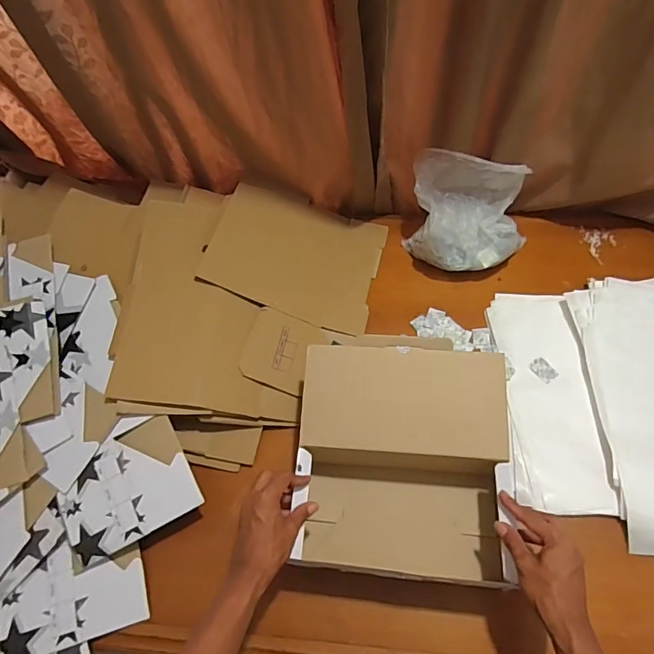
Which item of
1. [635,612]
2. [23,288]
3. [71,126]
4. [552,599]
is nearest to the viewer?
[552,599]

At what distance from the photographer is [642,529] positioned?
62.3cm

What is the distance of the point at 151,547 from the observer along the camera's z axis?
672mm

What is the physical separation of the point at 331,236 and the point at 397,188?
16.9 centimetres

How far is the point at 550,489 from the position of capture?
25.91 inches

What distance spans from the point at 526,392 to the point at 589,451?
0.396ft

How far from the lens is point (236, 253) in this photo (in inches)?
32.58

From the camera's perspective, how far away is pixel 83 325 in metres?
0.75

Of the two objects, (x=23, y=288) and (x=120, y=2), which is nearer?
(x=120, y=2)

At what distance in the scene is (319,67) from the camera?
2.209 ft

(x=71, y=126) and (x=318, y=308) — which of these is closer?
(x=318, y=308)

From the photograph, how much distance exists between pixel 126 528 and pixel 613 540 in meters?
0.67

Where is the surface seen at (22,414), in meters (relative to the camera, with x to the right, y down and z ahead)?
(-0.446, 0.129, 0.669)

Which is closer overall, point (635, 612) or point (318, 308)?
point (635, 612)

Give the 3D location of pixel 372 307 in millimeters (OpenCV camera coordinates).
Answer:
(86, -36, 852)

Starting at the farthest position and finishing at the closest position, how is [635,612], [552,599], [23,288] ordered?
[23,288], [635,612], [552,599]

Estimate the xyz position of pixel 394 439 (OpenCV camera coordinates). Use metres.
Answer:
(0.096, 0.159, 0.649)

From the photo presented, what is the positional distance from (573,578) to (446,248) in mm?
547

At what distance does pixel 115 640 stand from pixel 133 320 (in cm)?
46.0

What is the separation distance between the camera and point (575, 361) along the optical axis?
29.33 inches

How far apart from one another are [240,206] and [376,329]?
353mm

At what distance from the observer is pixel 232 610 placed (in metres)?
0.45

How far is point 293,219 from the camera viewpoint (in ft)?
2.99
